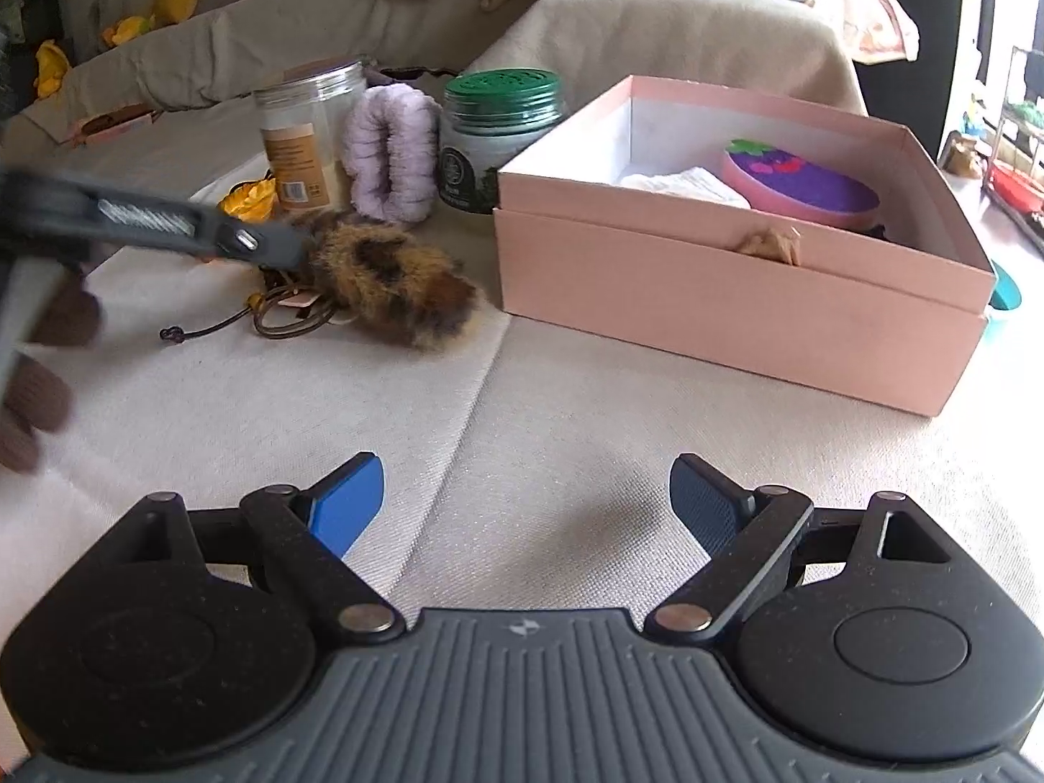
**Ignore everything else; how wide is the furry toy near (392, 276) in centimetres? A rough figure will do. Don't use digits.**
Four centimetres

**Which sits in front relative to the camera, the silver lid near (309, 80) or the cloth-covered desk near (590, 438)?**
The cloth-covered desk

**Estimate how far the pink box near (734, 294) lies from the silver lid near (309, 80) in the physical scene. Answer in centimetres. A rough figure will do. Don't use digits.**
Twenty-five centimetres

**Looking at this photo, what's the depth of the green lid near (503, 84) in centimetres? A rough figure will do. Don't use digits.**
Twenty-seven centimetres

